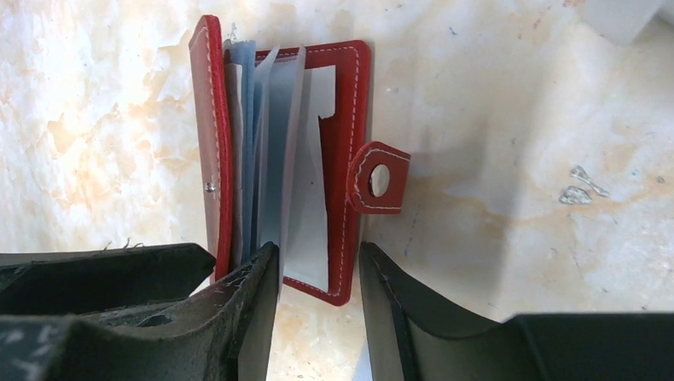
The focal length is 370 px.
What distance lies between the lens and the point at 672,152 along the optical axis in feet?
0.332

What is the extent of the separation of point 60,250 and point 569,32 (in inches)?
14.55

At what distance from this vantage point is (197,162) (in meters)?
0.199

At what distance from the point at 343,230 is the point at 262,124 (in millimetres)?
54

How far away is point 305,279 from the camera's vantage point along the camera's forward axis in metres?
0.168

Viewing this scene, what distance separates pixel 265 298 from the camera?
0.366 feet

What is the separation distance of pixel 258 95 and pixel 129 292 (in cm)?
8.5

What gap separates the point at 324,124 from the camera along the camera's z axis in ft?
0.494

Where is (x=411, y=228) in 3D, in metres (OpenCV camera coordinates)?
(0.029, 0.014, 0.142)

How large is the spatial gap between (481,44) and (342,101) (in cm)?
5.3

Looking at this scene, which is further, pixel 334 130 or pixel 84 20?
pixel 84 20

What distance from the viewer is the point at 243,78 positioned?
118 millimetres

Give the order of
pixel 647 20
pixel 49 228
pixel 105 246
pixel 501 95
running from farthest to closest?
pixel 49 228
pixel 105 246
pixel 501 95
pixel 647 20

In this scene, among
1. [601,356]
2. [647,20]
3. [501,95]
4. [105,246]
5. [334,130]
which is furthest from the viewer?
[105,246]

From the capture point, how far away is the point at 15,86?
0.986 feet

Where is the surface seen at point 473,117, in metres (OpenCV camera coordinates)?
(0.046, -0.025, 0.126)

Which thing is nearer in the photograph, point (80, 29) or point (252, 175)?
point (252, 175)

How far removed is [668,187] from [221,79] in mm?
130

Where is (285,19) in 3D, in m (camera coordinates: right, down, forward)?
(-0.022, -0.073, 0.159)

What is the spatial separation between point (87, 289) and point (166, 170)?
10.2 cm

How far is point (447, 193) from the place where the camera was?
5.26 inches

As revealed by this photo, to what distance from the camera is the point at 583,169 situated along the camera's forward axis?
112mm

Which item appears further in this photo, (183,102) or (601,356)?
(183,102)
